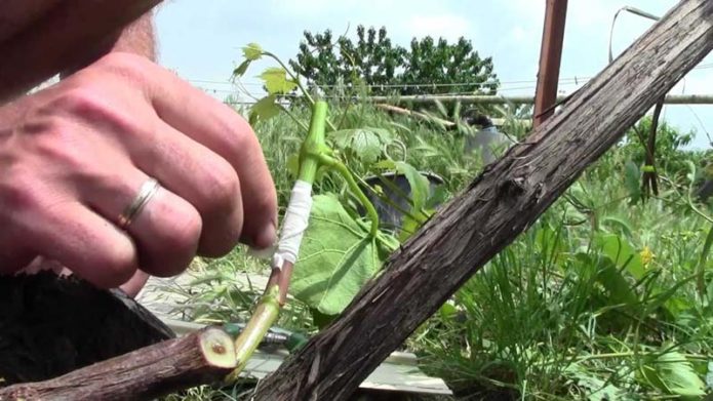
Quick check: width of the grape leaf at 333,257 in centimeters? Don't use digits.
Six centimetres.
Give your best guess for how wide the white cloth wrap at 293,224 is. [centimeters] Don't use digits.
One centimetre.
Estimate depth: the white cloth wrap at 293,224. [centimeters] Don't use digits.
Forty-eight centimetres.
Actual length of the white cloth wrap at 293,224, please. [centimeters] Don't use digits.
Three centimetres.
